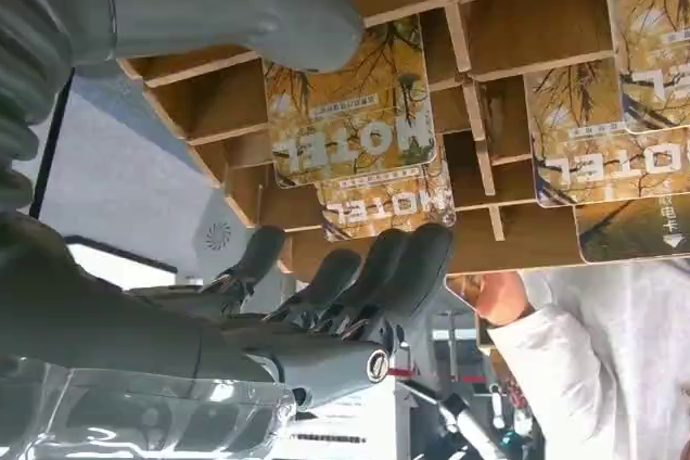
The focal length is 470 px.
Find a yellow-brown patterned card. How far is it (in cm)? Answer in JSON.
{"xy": [352, 119], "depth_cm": 13.7}
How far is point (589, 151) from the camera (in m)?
0.134
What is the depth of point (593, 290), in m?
0.769
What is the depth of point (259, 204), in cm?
19.7
